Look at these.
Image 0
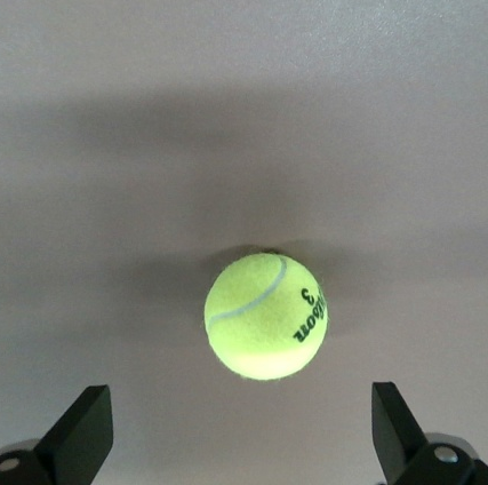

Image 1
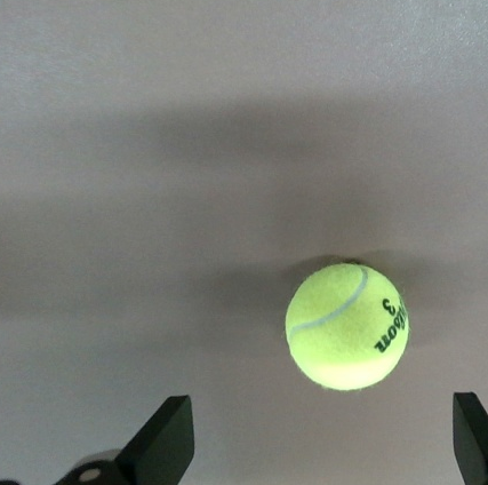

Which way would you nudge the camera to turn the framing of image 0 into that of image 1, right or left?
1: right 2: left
2
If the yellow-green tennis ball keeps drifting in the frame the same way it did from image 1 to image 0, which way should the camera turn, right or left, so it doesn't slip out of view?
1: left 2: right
1
